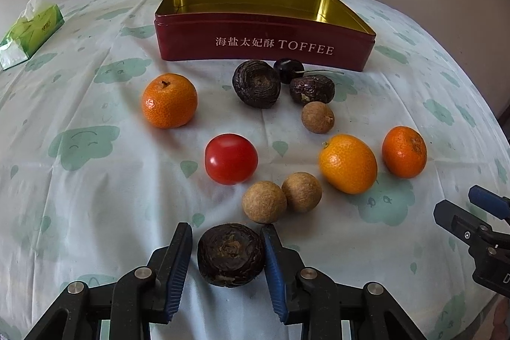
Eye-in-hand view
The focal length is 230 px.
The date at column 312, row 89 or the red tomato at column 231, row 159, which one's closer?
the red tomato
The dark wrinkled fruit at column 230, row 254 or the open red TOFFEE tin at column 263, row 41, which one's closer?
the dark wrinkled fruit
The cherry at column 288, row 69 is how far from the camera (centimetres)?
17.8 cm
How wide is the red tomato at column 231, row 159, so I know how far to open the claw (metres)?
0.031 m
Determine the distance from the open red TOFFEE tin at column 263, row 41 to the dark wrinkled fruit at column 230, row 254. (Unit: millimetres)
188 mm
